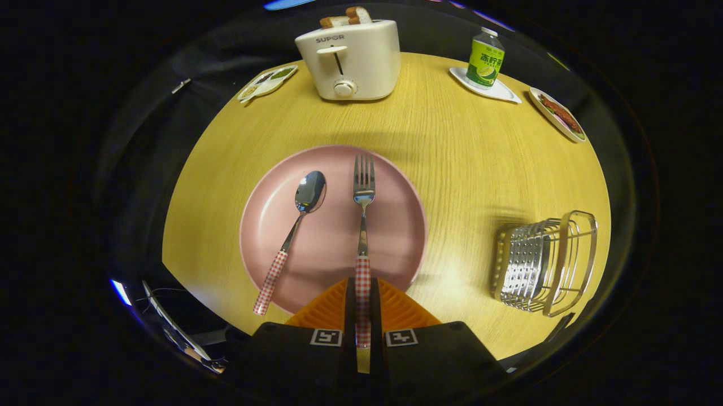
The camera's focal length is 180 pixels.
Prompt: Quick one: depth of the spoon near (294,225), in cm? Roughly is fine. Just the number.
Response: 19

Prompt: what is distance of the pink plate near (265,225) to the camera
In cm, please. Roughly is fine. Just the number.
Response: 20

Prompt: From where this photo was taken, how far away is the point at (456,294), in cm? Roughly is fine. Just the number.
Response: 16

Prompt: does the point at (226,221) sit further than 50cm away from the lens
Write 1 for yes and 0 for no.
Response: 0

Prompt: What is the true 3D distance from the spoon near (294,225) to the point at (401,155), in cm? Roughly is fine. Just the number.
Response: 15

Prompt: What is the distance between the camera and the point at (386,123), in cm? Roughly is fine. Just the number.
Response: 23

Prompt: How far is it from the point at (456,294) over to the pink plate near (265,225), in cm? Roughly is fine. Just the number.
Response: 23

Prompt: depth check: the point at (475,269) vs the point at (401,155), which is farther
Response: point at (401,155)

